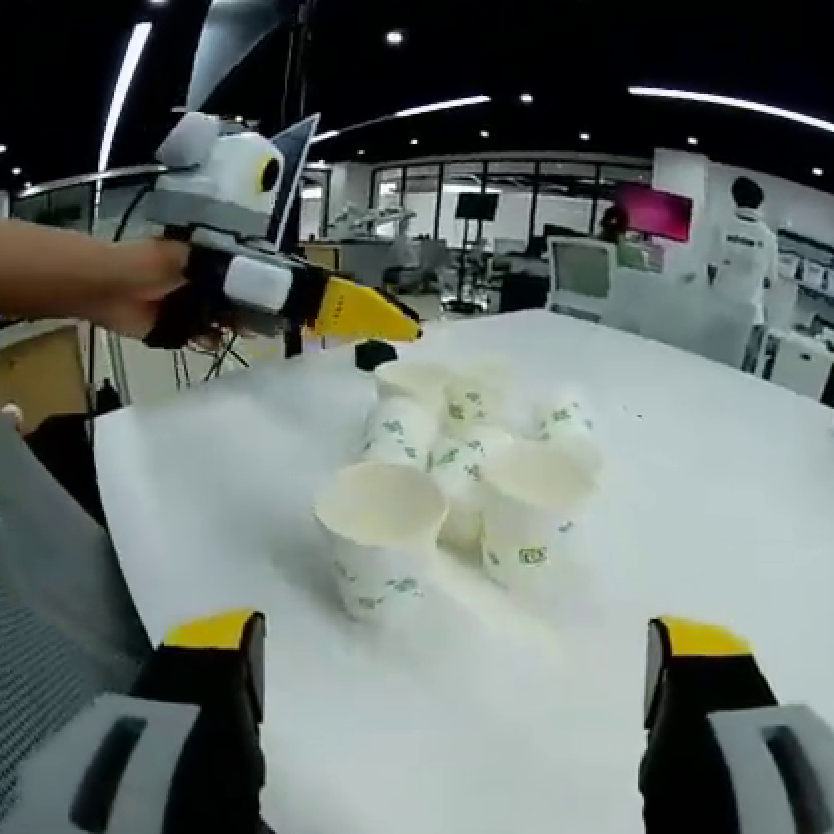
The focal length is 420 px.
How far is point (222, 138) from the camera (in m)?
0.176
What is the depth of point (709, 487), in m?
0.400
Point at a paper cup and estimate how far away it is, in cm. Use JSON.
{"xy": [382, 511], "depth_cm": 21.5}
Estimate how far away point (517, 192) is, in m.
4.946
